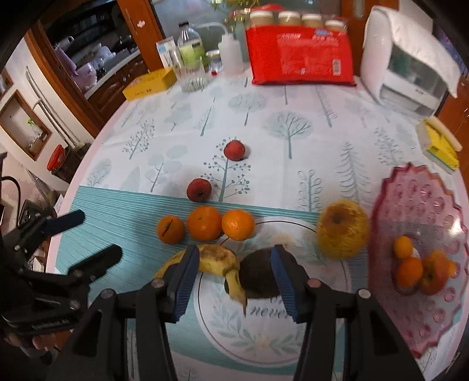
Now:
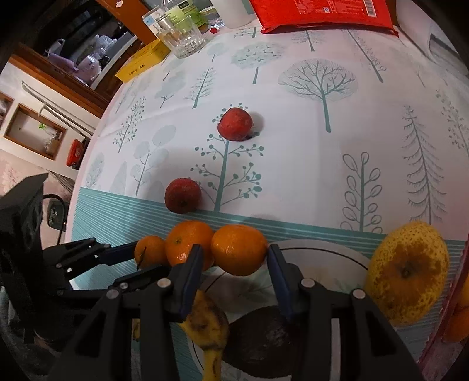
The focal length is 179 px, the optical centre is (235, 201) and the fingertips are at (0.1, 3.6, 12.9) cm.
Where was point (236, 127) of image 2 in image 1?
[236, 151]
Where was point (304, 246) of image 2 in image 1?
[276, 220]
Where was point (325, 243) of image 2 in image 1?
[288, 218]
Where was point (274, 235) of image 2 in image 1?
[258, 214]
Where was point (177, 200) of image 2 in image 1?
[197, 192]
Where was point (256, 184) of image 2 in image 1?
[246, 186]
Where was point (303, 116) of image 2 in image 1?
[275, 149]
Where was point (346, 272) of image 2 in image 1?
[302, 234]
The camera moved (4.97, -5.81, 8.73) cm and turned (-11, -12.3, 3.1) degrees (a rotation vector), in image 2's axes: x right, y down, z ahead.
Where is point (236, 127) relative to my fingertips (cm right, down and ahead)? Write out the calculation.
In image 1: (236, 151)
Lens distortion: small
Corrected for the turn = (236, 151) rotated by (11, 12.3, -3.1) degrees = (273, 108)
Disparity in x = 273 - 236 = 37 px
Pixels from centre = 273 - 235 = 38 px
Depth = (focal length * move right - pixels from centre * move ahead) / disparity = (179 * 4.97 - 38 * 8.73) / 37 = (889.63 - 331.74) / 37 = 557.89 / 37 = 15.1 cm
Right of the camera: about 0.1 cm
Down from the camera: about -6.7 cm
Offset = (right, down, depth) - fingertips = (0.1, -6.7, 15.1) - (0.1, 3.6, 12.9) = (0.0, -10.3, 2.2) cm
Between the fingers? no
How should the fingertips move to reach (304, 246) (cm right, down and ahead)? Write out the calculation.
In image 1: (276, 220)
Lens distortion: small
Corrected for the turn = (276, 220) rotated by (11, 12.3, -3.1) degrees = (319, 182)
Disparity in y = 182 - 246 = -64 px
Pixels from centre = 182 - 201 = -19 px
Depth = (focal length * move down - pixels from centre * move ahead) / disparity = (179 * (-5.81) - (-19) * 8.73) / (-64) = (-1039.99 - (-165.87)) / (-64) = -874.12 / (-64) = 13.7 cm
Right of the camera: about 5.7 cm
Down from the camera: about 3.7 cm
Offset = (right, down, depth) - fingertips = (5.7, 3.7, 13.7) - (0.1, 3.6, 12.9) = (5.6, 0.1, 0.8) cm
Between the fingers? no
